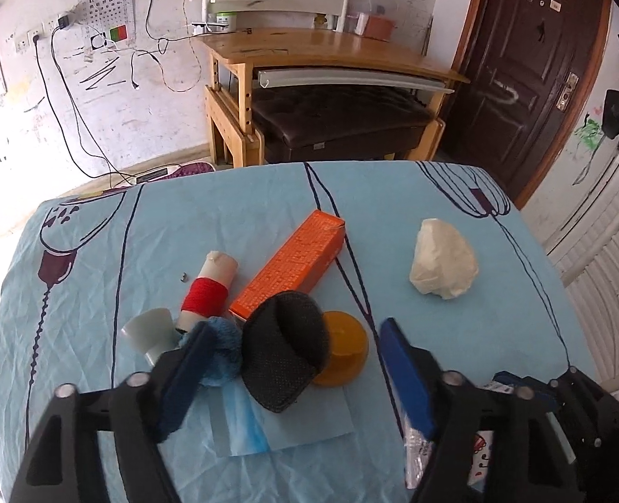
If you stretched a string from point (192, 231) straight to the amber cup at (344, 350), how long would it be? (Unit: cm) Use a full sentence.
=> Point (192, 231) and the amber cup at (344, 350) are 13.7 centimeters apart.
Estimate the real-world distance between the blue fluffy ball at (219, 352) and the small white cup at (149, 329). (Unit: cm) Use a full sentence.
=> The distance separating the blue fluffy ball at (219, 352) and the small white cup at (149, 329) is roughly 4.3 centimeters.
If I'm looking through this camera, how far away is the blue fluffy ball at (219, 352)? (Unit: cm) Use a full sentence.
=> The scene depth at the blue fluffy ball at (219, 352) is 11.2 centimeters.
